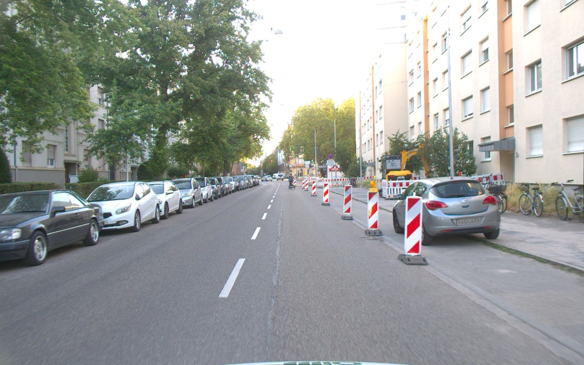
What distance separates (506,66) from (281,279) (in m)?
23.7

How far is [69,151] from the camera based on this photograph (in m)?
41.7

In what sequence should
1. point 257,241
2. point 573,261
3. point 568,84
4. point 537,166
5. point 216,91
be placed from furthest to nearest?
point 216,91 → point 537,166 → point 568,84 → point 257,241 → point 573,261

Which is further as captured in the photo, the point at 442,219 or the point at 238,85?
the point at 238,85

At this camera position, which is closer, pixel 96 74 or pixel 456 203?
pixel 456 203

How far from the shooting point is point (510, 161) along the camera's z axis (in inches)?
1054

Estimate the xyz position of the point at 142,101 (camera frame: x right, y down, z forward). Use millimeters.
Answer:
(-9748, -4698, 30937)

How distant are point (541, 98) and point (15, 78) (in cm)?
2038

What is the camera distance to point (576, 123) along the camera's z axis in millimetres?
19341

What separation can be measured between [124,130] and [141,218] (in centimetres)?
1826

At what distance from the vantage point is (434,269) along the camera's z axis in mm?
8456

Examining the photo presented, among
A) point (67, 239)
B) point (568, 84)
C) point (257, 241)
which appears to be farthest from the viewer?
point (568, 84)

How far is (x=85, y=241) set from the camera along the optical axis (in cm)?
1174

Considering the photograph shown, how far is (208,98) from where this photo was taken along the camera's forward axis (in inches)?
1458

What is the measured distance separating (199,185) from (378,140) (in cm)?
3686

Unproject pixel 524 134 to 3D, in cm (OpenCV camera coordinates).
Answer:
(1099, -209, 2374)

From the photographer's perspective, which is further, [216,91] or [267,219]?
[216,91]

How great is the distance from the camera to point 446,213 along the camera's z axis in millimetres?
10900

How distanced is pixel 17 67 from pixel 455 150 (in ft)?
74.8

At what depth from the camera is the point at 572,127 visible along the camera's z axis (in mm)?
19639

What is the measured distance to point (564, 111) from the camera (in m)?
19.9

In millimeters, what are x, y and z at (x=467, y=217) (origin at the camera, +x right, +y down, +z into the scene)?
(3762, 785, 10826)

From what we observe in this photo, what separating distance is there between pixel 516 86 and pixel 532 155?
3.80 m
